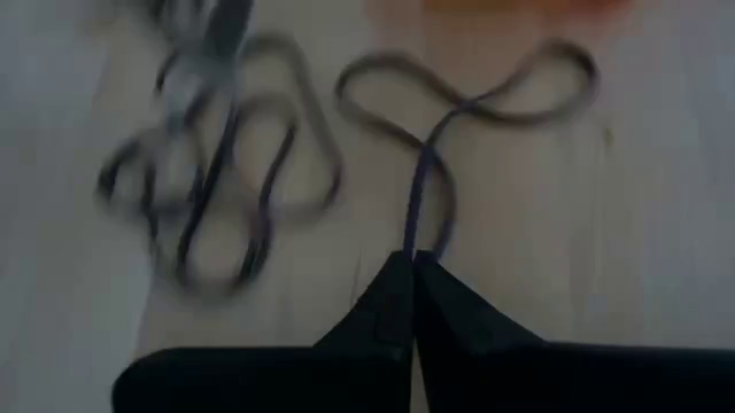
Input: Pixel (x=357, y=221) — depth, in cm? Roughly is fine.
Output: 12
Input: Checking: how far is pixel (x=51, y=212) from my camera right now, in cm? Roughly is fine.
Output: 13
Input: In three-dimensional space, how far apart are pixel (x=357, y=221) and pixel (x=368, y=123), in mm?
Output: 35
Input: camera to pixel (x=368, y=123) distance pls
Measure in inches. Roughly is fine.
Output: 5
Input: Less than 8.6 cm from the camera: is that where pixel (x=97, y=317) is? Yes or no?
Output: no
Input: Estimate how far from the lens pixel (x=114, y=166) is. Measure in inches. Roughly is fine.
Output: 5
